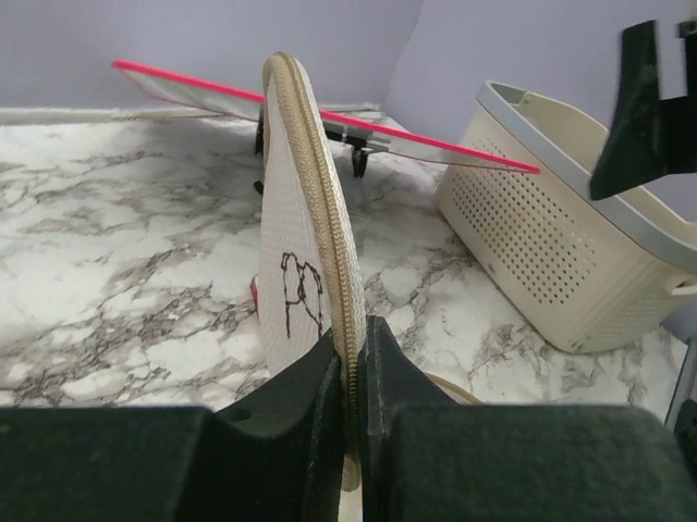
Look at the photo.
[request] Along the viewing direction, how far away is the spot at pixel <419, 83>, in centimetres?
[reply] 96.2 centimetres
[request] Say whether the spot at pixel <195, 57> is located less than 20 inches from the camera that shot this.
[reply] No
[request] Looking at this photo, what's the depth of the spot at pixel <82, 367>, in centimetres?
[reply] 34.9 centimetres
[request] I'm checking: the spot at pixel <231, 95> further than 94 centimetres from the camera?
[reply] No
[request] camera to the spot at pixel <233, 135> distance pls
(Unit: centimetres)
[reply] 68.0 centimetres
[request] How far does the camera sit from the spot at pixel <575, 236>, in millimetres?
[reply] 523 millimetres
